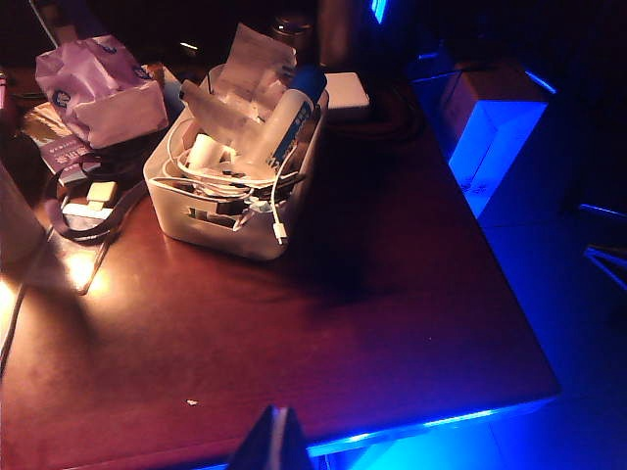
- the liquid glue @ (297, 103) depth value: 50.5 cm
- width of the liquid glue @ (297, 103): 3.7 cm
